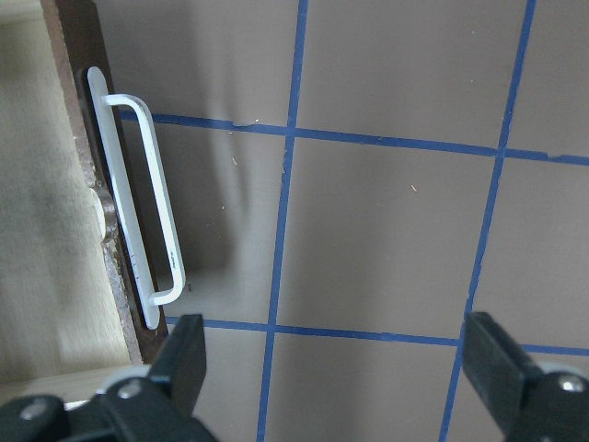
Question: the spot at pixel 126,390 or the spot at pixel 304,350 nearer to camera
Answer: spot at pixel 126,390

Question: Would you say the spot at pixel 213,305 lies more than 25 centimetres from where the camera is?
Answer: yes

Question: How far off is the spot at pixel 418,171 from whoever took this picture, in centimeters? Leave out the unit.
Answer: 48.8

Question: From where the camera is, is the spot at pixel 301,197 the more distant one compared to the spot at pixel 547,382?
Answer: yes

Question: How far is the spot at pixel 28,186 from me, looking through this camera, in centimeters? Leave out the unit.
Answer: 41.9

